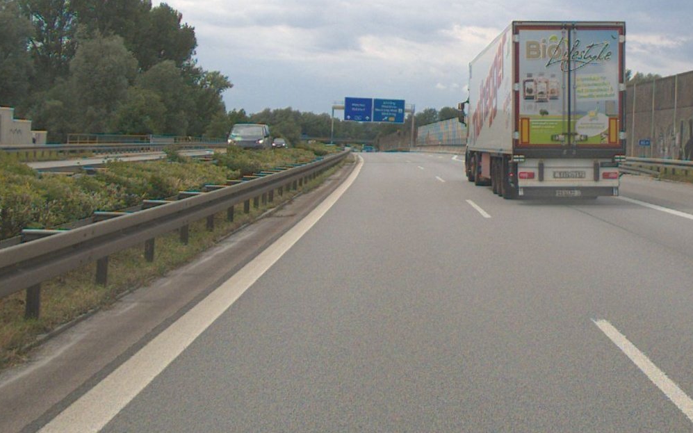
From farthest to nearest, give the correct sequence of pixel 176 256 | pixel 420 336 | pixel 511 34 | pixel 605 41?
1. pixel 511 34
2. pixel 605 41
3. pixel 176 256
4. pixel 420 336

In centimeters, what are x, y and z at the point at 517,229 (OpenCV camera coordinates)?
(281, 22, 1834)

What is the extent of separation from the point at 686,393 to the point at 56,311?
17.1 ft

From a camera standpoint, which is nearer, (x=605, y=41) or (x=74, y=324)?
(x=74, y=324)

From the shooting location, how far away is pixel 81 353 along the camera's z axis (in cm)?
828

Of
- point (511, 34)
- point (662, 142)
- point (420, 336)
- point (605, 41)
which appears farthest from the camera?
point (662, 142)

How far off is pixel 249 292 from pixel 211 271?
185cm

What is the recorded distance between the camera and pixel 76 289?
10.4 m

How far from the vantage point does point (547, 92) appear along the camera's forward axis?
24.1 meters

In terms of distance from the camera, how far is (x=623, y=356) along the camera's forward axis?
7.77 m

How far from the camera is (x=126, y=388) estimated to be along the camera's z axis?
23.2ft

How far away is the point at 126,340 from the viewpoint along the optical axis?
8.74m

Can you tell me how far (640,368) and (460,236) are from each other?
9.93 meters

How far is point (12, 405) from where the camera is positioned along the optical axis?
6767 millimetres

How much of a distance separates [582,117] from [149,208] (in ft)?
44.2

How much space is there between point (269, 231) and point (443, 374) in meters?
11.4

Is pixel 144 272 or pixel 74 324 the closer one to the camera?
pixel 74 324

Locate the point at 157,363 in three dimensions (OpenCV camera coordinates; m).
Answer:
(-1.27, 0.94, 7.85)

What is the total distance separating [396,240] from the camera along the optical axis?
16818 mm

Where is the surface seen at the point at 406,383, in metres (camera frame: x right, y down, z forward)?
(0.38, 0.99, 7.13)

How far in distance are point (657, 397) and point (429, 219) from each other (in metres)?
14.3

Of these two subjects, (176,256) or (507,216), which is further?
(507,216)

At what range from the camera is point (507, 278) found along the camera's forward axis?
12.1m
